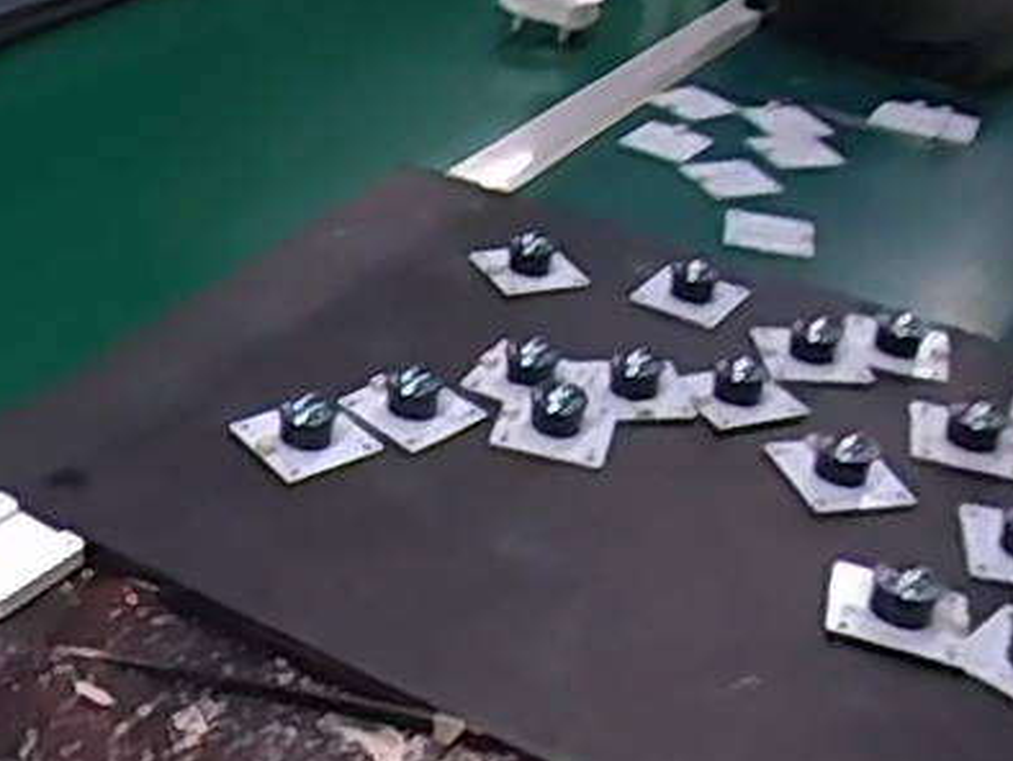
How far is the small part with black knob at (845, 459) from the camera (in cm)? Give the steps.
Endpoints: (763, 448), (915, 504)
True size ≈ 6.2 cm
Size in the image = √((915 − 763)² + (504 − 448)²) = 162 px
Focal length ≈ 1430 px
Distance = focal length × true size ÷ size in the image = 1430 × 6.2 ÷ 162 = 54.7 cm
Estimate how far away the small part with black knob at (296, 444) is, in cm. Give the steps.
Endpoints: (228, 426), (384, 448)
True size ≈ 6.0 cm
Size in the image = √((384 − 228)² + (448 − 426)²) = 158 px
Distance = focal length × true size ÷ size in the image = 1430 × 6.0 ÷ 158 = 54.3 cm
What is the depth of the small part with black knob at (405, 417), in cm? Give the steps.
Endpoints: (338, 401), (487, 415)
True size ≈ 6.0 cm
Size in the image = √((487 − 338)² + (415 − 401)²) = 150 px
Distance = focal length × true size ÷ size in the image = 1430 × 6.0 ÷ 150 = 57.2 cm
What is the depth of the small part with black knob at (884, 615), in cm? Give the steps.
Endpoints: (827, 586), (970, 627)
True size ≈ 5.0 cm
Size in the image = √((970 − 827)² + (627 − 586)²) = 149 px
Distance = focal length × true size ÷ size in the image = 1430 × 5.0 ÷ 149 = 48.0 cm
